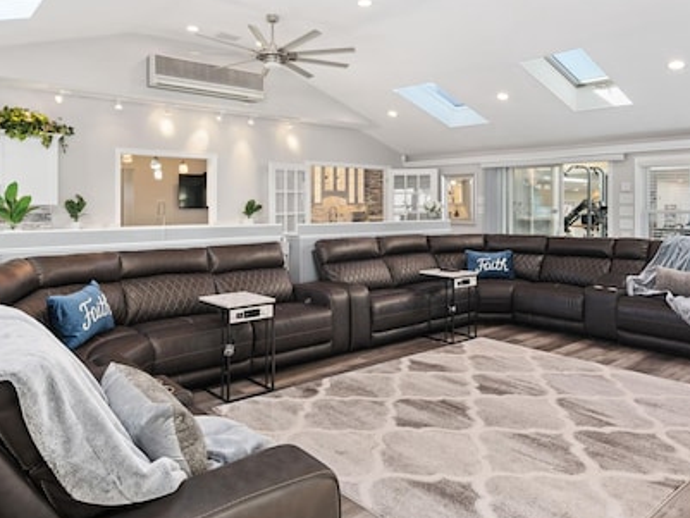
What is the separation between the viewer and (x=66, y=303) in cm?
378

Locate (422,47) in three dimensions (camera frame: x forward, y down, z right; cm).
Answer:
(650, -232, 85)

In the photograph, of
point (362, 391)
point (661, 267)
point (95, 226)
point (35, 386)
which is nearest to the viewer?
point (35, 386)

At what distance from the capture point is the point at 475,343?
218 inches

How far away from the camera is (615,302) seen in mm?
5430

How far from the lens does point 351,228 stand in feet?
21.1

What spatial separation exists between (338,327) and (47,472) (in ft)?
12.2

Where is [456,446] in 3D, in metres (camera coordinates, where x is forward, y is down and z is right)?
(3.20, 1.04, 0.62)

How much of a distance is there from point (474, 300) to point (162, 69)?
14.5 ft

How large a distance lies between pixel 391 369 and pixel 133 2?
387 centimetres

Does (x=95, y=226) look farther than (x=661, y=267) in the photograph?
Yes

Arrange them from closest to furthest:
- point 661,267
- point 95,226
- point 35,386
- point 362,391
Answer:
point 35,386
point 362,391
point 661,267
point 95,226

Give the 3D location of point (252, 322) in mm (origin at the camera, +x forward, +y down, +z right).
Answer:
(4363, 476, -688)

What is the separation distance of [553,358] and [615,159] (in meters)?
3.88

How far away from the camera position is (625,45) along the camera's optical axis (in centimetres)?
574

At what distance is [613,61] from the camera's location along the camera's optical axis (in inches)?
238

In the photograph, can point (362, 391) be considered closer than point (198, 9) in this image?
Yes

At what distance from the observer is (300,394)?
408cm

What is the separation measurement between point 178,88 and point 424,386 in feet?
16.2

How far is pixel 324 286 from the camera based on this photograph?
5266 mm

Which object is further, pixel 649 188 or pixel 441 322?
pixel 649 188

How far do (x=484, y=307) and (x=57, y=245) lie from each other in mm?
4197

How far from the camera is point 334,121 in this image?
8.95 meters
